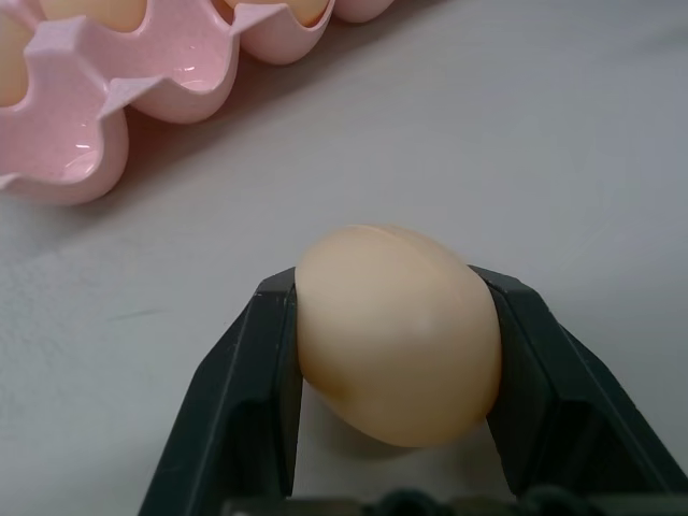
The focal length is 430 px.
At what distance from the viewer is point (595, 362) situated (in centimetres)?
6.6

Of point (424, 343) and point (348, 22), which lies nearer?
point (424, 343)

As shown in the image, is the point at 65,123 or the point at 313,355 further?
the point at 65,123

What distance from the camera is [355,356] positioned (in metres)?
0.071

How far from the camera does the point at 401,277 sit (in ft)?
0.240

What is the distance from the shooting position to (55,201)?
0.121m

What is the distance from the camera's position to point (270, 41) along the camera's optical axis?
142 millimetres

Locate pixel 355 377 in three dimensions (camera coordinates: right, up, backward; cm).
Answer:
(0.2, -2.0, -7.1)

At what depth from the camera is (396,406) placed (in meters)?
0.070

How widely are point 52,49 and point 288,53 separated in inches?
2.92

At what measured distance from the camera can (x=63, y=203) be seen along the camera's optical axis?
12.5 cm

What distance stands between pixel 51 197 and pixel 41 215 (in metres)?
0.021

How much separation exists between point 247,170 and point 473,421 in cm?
10.2

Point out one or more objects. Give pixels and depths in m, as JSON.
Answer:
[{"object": "tan loose egg", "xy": [399, 333], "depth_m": 0.069}]

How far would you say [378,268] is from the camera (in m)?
0.075

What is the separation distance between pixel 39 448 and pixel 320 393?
6.7 centimetres

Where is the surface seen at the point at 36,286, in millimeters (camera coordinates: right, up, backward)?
(-87, -7, -118)

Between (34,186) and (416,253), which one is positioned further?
(34,186)
